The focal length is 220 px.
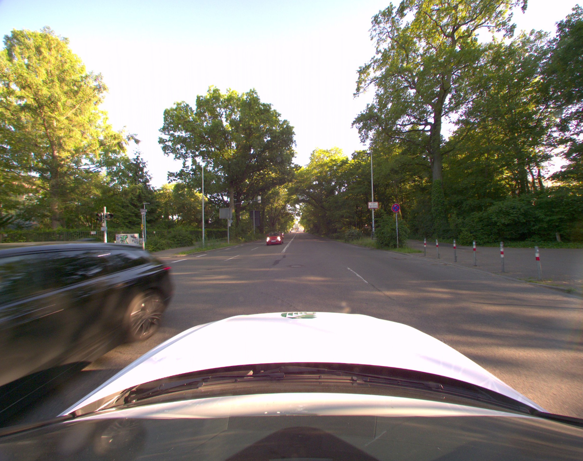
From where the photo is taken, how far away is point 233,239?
29.7 metres

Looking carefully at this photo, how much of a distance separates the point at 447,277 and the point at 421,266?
6.10ft

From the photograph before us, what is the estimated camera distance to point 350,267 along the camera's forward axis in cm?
889

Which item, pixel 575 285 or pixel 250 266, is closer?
pixel 575 285

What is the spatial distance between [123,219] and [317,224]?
45750mm

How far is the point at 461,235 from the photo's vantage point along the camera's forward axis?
1667 cm

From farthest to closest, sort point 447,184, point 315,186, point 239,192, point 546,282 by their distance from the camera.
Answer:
1. point 315,186
2. point 239,192
3. point 447,184
4. point 546,282

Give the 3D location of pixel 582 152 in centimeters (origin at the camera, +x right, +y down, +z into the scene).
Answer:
(1709, -452, 1300)

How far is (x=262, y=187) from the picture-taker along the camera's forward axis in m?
33.6

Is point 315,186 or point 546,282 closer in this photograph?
point 546,282

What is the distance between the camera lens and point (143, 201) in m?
26.2

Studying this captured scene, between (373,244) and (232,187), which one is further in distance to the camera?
(232,187)

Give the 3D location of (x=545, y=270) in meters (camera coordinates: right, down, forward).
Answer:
(8.14, 1.32, 7.11)

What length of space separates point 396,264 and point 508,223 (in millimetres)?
12685

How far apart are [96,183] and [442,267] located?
88.0 ft

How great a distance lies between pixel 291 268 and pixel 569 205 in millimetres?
17736

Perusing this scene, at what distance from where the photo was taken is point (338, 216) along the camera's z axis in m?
33.0

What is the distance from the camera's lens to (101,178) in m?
21.6

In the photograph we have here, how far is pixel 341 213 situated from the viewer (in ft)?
96.9

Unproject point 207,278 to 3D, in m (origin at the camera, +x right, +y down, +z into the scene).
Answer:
(-2.99, 1.64, 7.41)

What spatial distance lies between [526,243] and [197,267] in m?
19.6

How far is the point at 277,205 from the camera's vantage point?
72.4m

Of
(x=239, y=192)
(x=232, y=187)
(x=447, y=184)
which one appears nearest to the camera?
(x=447, y=184)
